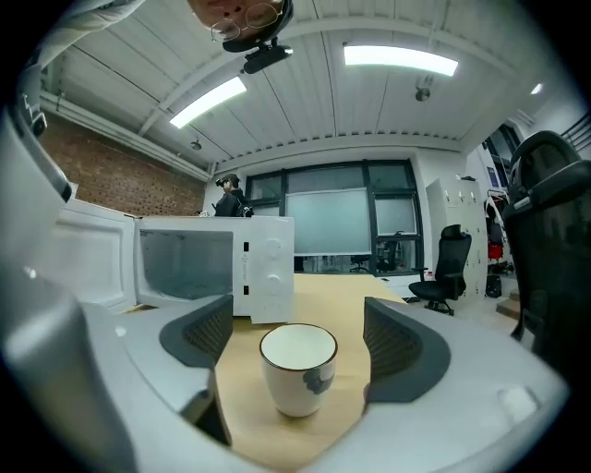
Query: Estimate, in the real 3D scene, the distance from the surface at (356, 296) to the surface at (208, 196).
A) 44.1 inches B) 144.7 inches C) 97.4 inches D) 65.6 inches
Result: B
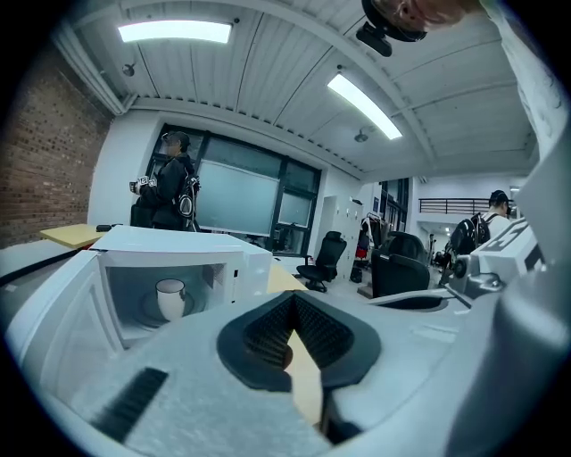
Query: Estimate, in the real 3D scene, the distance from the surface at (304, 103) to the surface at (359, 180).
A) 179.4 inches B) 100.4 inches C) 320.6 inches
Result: B
